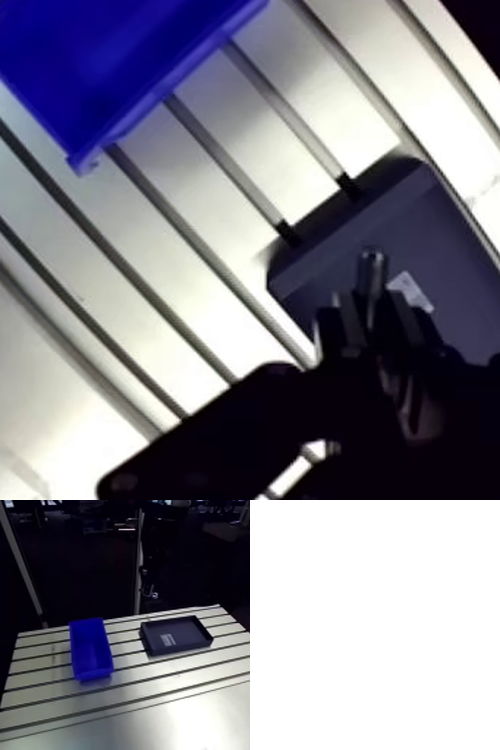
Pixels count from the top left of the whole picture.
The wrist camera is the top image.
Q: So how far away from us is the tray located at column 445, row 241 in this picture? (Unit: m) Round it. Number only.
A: 0.36
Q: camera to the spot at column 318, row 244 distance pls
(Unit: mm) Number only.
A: 336
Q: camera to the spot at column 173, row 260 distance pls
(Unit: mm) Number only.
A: 376
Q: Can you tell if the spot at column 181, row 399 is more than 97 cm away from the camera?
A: No
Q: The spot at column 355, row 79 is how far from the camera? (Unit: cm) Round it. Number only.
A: 34
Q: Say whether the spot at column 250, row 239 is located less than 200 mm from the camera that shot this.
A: No
